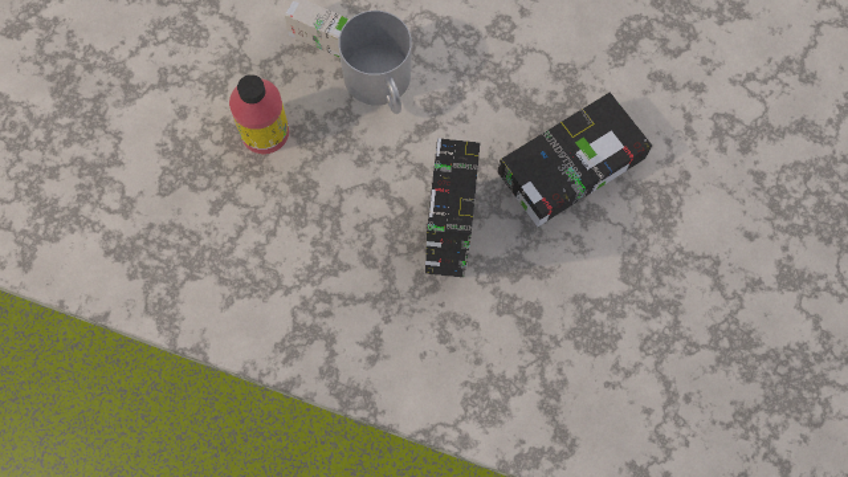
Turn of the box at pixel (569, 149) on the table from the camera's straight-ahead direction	55 deg
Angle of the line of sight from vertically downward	19 deg
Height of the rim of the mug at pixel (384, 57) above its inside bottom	7.8 cm
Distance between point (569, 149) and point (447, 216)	22.7 cm
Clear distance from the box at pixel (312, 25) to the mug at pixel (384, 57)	0.7 cm
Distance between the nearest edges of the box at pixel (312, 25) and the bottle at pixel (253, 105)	10.1 cm
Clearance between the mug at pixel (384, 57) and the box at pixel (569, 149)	13.2 cm
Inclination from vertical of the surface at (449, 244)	0 deg
